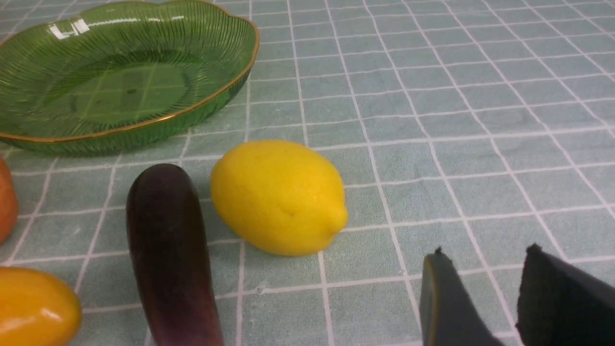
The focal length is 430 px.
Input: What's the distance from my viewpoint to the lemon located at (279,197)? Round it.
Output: ~9 in
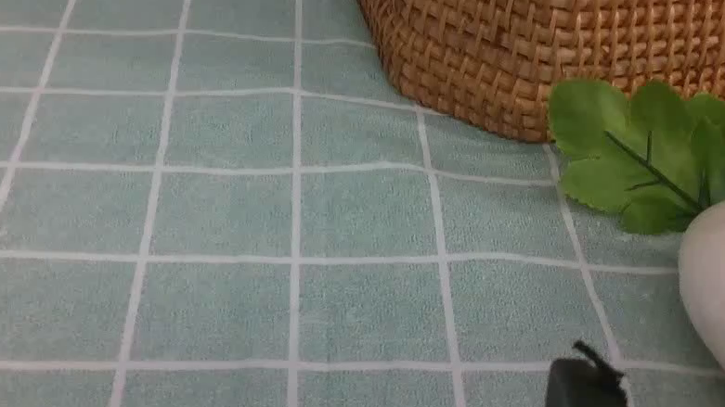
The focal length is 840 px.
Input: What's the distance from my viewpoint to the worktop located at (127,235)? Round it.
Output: ~11 in
